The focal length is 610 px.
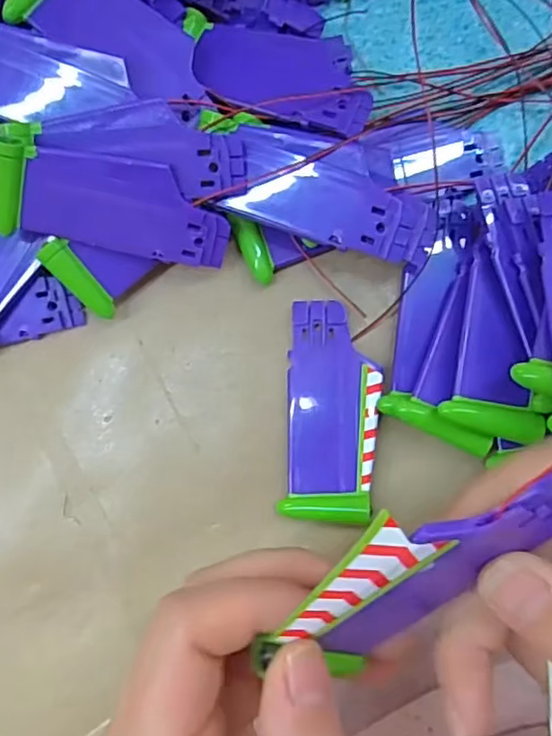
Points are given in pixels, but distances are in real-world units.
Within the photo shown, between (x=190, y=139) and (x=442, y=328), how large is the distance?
0.12m

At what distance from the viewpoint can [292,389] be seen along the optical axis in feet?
0.84

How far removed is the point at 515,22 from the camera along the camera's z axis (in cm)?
25.5

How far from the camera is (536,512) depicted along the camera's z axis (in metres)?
0.14

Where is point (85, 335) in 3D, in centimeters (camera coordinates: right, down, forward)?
(-8.4, -1.4, 26.5)

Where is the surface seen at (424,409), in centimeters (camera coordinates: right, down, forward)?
(5.6, 1.6, 22.9)

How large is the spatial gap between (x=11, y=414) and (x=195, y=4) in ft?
0.63

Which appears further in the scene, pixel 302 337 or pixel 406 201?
pixel 302 337

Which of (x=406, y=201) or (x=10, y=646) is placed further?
(x=10, y=646)

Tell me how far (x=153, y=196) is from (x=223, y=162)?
30 mm

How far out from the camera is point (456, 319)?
235 mm

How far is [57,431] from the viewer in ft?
0.88

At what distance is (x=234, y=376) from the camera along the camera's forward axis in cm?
26.1

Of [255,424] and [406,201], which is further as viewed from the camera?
[255,424]

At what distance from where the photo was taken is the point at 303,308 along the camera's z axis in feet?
0.84

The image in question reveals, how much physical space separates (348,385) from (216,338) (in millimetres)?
60

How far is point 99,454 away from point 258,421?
72 mm

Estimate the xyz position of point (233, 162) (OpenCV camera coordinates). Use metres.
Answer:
(-0.016, -0.079, 0.232)

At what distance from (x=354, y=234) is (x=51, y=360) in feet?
0.47

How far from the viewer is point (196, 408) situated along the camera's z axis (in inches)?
10.31

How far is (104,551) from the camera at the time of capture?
0.26 m
